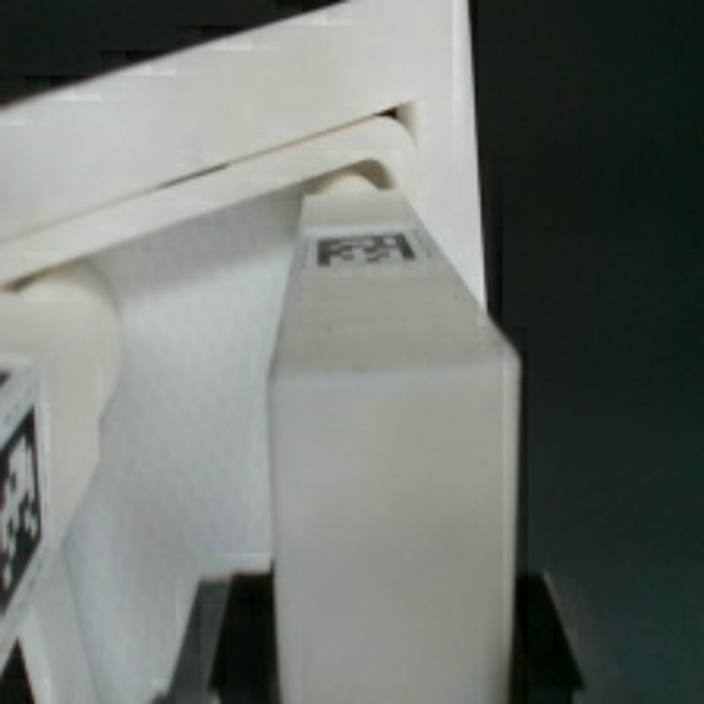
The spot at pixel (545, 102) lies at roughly 20.1 centimetres from the camera.
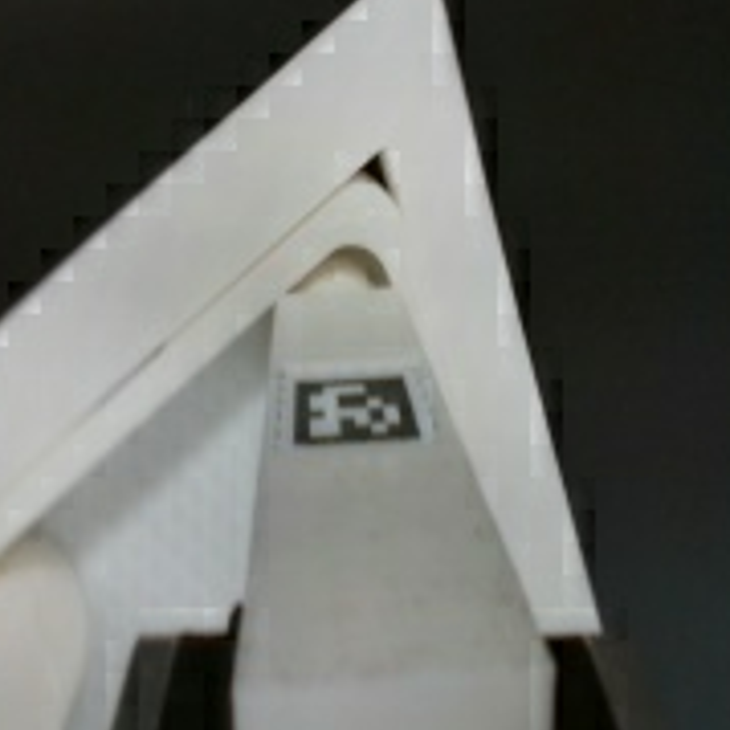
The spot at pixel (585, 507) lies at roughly 20.3 centimetres from the camera.
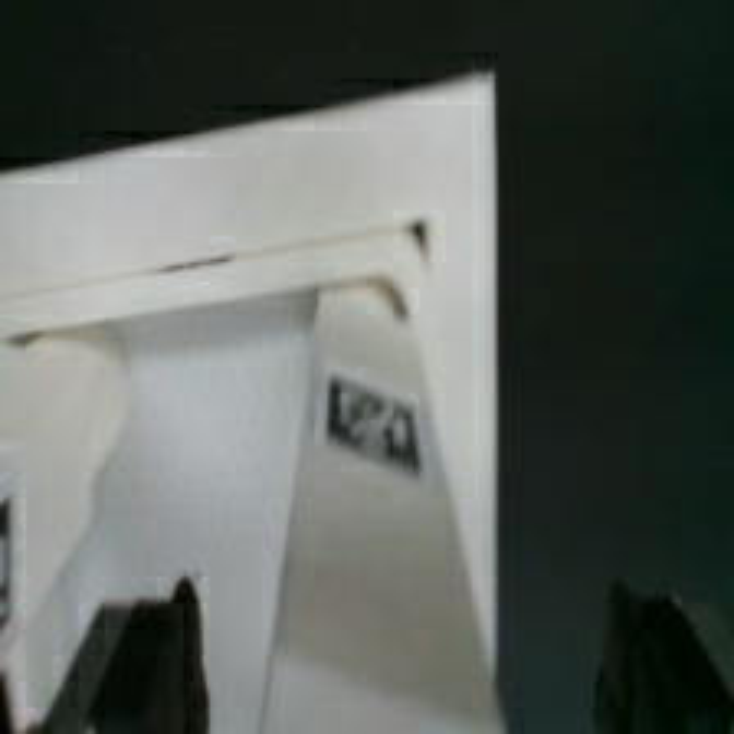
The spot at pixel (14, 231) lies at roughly 15.6 centimetres from the camera.
